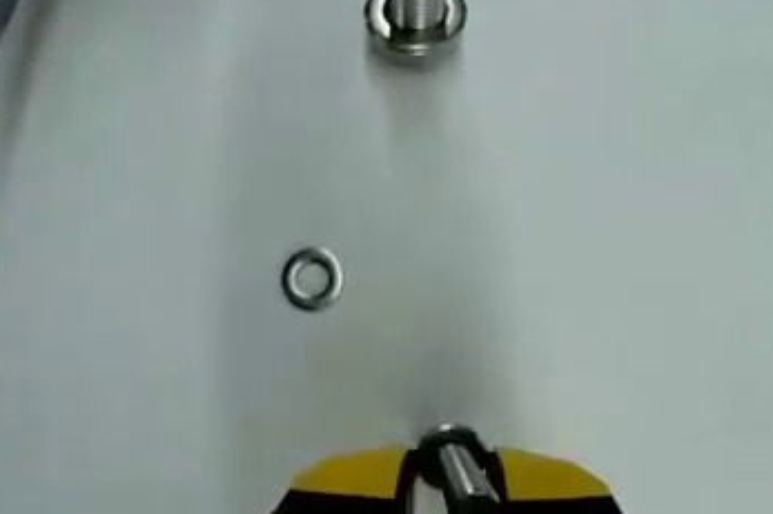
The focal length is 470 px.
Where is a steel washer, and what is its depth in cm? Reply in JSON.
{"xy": [308, 281], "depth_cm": 14.4}
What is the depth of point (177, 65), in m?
0.164
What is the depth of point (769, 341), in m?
0.146
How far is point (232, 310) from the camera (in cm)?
14.1
